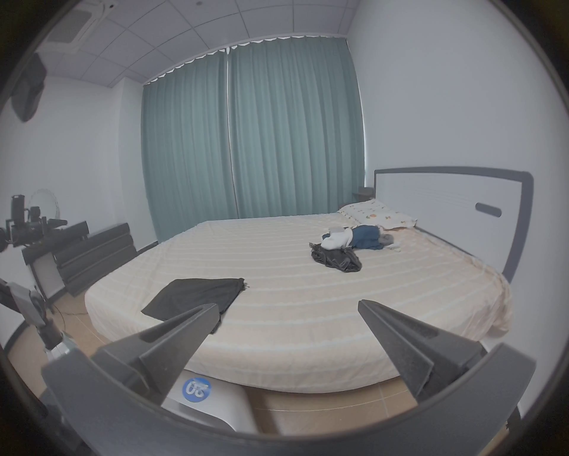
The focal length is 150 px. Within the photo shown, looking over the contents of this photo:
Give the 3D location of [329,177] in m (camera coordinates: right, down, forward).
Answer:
(0.574, -0.644, 1.863)

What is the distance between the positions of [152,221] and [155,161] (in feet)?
3.23

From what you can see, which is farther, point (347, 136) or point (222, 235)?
point (347, 136)

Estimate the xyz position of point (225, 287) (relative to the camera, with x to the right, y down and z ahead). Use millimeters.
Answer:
(-220, 222, 535)

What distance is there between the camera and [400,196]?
1090mm

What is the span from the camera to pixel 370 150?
1.56 metres

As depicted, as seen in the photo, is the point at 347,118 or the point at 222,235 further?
the point at 347,118

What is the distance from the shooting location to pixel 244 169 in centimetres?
185.2

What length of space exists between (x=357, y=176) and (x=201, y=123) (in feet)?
7.22

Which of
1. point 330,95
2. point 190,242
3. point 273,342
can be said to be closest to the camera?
point 273,342

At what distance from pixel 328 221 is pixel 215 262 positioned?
3.162 ft

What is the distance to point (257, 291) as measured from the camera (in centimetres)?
53.4

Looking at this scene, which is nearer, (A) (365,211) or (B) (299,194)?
(A) (365,211)

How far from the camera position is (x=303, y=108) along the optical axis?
62.12 inches

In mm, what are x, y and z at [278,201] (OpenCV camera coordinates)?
(-72, -346, 1962)

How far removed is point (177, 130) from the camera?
169.2cm

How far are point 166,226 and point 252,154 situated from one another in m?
1.82

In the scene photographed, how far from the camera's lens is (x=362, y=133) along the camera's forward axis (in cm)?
163.1

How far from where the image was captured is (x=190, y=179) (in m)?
1.91

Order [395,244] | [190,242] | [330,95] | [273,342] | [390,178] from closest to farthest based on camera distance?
[273,342] → [395,244] → [190,242] → [390,178] → [330,95]

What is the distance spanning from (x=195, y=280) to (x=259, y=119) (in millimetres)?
1892

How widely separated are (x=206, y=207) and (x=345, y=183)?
6.345ft

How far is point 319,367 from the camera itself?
0.914 feet
